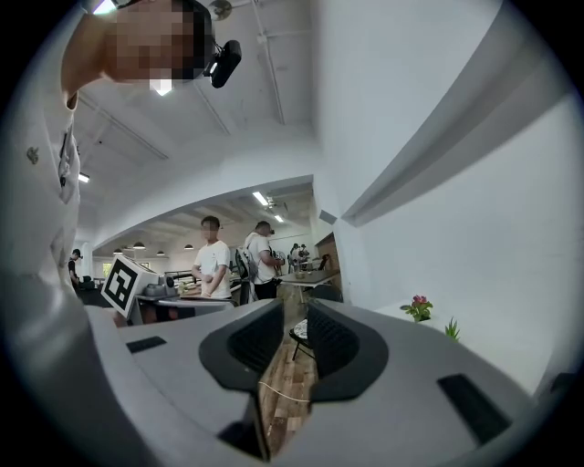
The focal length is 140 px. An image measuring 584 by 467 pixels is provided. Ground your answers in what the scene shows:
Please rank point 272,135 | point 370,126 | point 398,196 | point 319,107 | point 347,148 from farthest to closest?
point 272,135
point 319,107
point 347,148
point 398,196
point 370,126

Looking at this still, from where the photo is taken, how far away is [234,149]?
1.85 m

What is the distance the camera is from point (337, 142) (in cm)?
106.0

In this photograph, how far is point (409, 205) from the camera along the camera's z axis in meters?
0.61

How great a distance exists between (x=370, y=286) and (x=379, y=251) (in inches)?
19.30

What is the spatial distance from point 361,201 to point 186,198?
2.40 metres

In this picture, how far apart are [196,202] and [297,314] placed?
8.958 ft

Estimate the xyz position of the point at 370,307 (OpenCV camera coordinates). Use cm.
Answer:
(81.5, 81.7, 127.3)

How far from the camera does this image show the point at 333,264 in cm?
338.0

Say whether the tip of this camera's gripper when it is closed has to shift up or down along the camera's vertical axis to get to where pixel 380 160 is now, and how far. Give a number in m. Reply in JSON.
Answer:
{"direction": "up", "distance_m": 0.400}

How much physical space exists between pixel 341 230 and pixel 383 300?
31.80 inches

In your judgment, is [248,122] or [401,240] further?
[248,122]

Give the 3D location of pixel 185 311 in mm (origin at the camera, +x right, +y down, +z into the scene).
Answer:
(-127, 92, 122)

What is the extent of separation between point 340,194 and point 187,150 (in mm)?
2795

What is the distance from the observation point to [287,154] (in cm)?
175.1

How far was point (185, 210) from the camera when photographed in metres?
1.98

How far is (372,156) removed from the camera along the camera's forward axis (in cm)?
61.6

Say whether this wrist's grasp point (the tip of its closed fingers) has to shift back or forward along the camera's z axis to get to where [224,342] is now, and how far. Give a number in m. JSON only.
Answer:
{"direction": "back", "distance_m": 0.062}

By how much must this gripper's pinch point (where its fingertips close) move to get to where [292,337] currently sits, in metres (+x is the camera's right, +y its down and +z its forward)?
(-0.022, 0.983, 1.066)

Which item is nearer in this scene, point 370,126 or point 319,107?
point 370,126

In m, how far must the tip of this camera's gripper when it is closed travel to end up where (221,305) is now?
0.10

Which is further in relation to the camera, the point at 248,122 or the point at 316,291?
the point at 248,122

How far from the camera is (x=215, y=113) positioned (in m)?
1.46

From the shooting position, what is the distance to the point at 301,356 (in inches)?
51.23

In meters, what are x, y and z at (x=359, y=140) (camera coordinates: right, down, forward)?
(0.384, -0.557, 0.698)

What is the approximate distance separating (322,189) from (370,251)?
2.871 feet

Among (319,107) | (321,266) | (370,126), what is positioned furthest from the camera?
(321,266)
